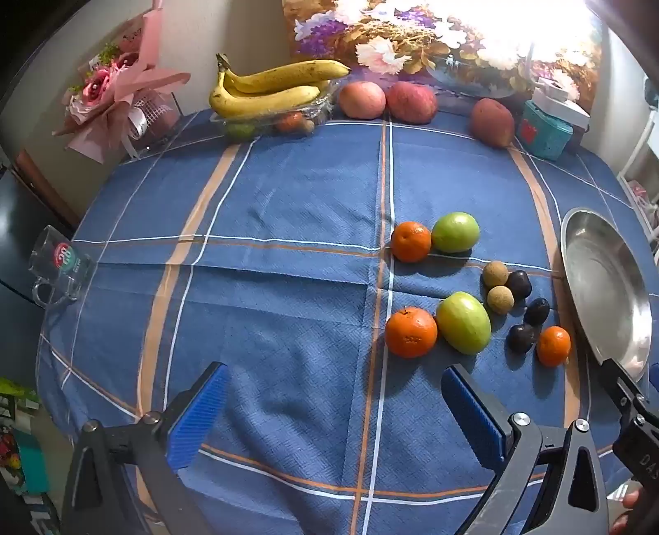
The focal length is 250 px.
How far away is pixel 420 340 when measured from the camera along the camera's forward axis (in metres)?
0.164

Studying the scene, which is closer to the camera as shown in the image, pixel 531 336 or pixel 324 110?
pixel 531 336

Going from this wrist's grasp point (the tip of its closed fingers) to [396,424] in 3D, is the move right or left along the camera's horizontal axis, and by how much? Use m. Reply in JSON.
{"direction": "right", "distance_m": 0.048}

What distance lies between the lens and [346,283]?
0.710 ft

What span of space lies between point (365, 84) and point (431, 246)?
0.898 ft

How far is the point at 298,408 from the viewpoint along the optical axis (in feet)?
0.588

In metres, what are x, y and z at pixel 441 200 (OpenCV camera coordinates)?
(0.118, -0.097, 0.246)

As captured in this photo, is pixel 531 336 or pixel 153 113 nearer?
pixel 531 336

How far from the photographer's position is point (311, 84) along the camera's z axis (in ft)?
0.914

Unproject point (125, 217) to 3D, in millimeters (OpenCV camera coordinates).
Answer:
(-345, -120, 302)

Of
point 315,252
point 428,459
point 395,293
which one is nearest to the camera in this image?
point 428,459

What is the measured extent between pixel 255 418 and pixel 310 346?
2.99 inches

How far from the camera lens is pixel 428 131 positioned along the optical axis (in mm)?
301

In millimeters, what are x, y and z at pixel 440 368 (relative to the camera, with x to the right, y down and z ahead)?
(85, 64, 182)

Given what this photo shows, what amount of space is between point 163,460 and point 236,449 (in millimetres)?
148

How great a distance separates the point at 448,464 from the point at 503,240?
0.222 metres

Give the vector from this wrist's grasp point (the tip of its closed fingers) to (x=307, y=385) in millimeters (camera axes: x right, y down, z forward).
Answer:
(-20, 40, 56)

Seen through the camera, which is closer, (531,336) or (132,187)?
(531,336)

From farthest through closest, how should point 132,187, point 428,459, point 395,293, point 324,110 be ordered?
1. point 132,187
2. point 324,110
3. point 395,293
4. point 428,459

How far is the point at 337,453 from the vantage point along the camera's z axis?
0.532 feet

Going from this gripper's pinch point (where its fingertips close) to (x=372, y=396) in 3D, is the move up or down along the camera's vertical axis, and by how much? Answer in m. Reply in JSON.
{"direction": "down", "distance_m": 0.047}

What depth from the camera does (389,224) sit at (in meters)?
0.240

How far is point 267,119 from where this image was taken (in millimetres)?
291

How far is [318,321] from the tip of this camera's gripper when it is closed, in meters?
0.079

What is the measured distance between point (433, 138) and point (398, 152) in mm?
74

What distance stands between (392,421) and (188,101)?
70.3 centimetres

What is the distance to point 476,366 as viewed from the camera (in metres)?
0.179
